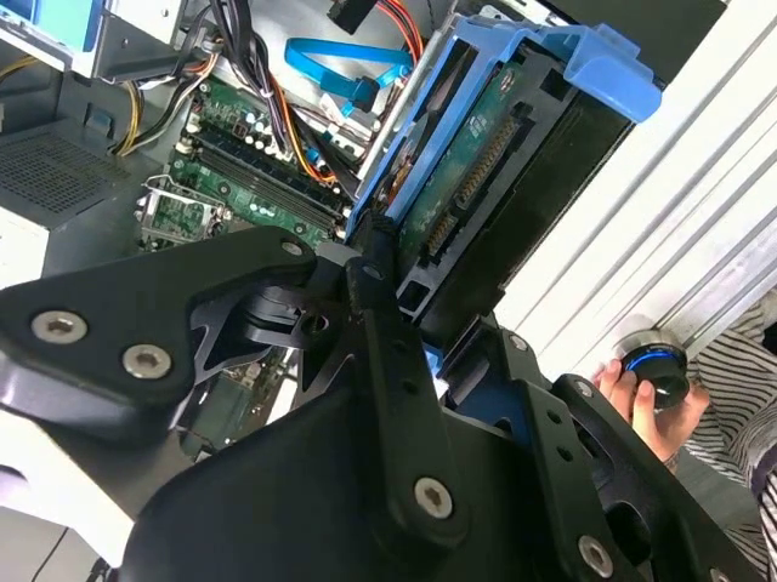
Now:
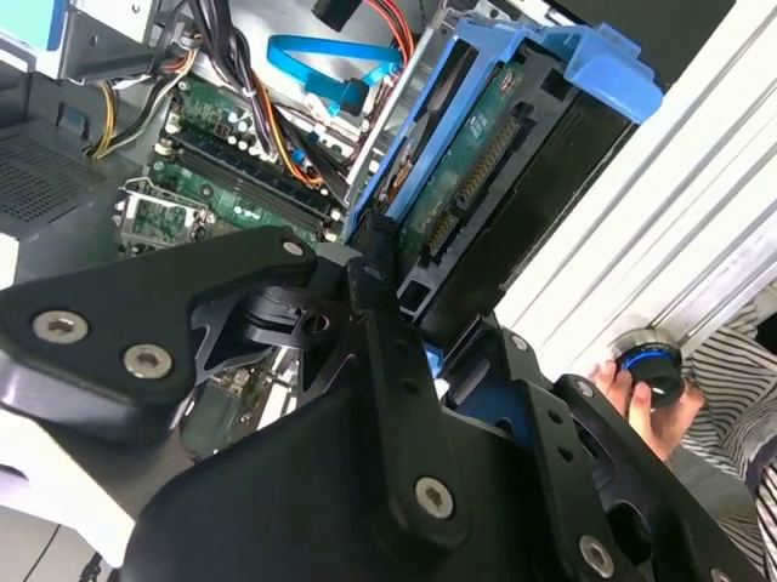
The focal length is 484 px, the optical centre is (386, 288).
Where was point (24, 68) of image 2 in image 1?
[61, 67]
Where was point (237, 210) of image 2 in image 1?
[252, 207]
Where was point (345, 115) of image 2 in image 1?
[357, 116]
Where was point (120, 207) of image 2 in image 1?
[142, 203]
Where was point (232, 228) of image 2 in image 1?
[247, 225]
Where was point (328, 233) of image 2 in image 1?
[339, 230]
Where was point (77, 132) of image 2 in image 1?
[102, 132]
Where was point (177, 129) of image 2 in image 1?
[198, 128]
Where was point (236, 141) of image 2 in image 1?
[252, 141]
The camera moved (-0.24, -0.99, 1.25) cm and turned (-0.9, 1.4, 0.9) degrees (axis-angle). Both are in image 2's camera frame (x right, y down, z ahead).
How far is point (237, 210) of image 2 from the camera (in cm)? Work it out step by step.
Match in image 1: (252, 207)
Lens distortion: small
Without the rotation = (252, 207) rotated by (0.9, -1.4, -0.9) degrees = (237, 201)
Parallax in y = 201 - 210 = -9 px, too small to triangulate
Estimated depth ≈ 40.9 cm
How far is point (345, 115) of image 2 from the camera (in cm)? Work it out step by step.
Match in image 1: (357, 116)
Lens distortion: small
Without the rotation = (357, 116) rotated by (0.9, -1.4, -0.9) degrees = (342, 108)
Parallax in y = 108 - 115 = -7 px, too small to triangulate
Estimated depth ≈ 32.6 cm
